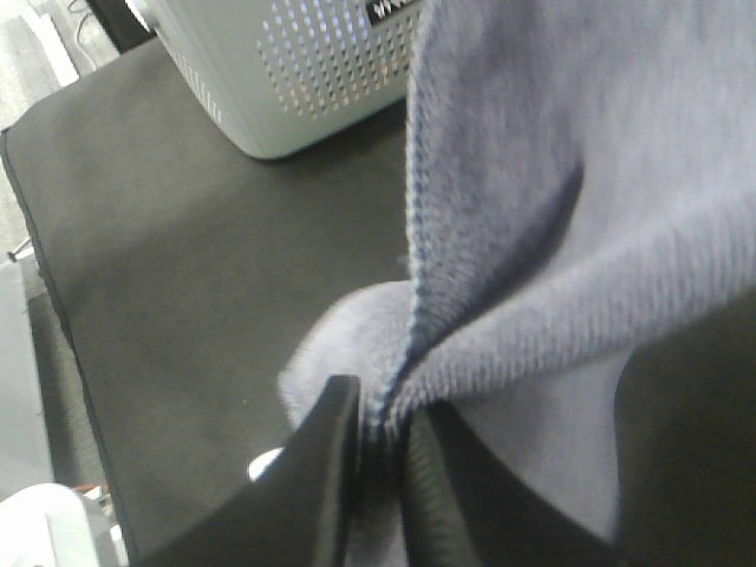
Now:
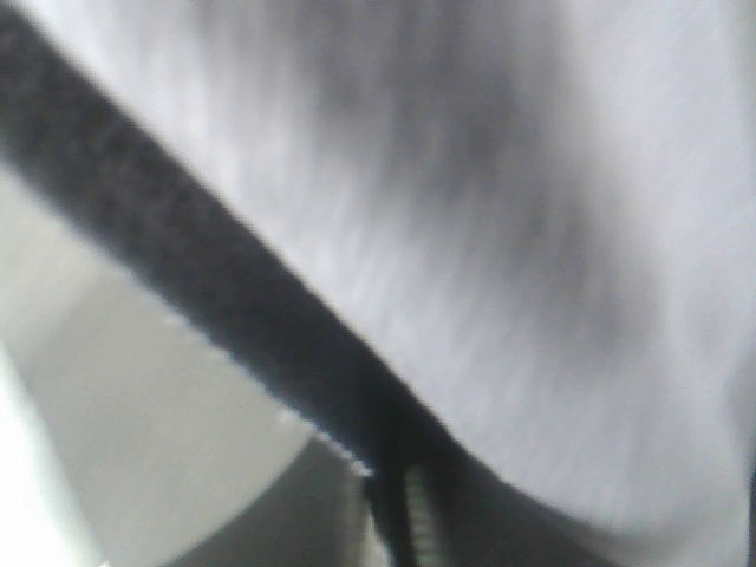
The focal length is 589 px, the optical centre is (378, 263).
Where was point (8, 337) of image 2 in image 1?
[44, 259]
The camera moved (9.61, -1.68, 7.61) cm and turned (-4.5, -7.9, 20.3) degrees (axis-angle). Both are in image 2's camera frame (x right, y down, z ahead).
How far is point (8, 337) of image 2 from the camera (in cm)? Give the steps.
In image 1: (44, 259)
Lens distortion: small
Corrected for the turn = (44, 259) rotated by (4.5, 7.9, -20.3) degrees = (154, 310)
Shift in x = 154 - 8 = 146 px
Pixels from centre = 154 - 378 = -224 px
Depth = (focal length · move right - pixels from centre · move ahead) / shift = (589 · 9.61 - (-224) · 7.61) / 146 = (5660.29 - (-1704.64)) / 146 = 7364.93 / 146 = 50.4 cm
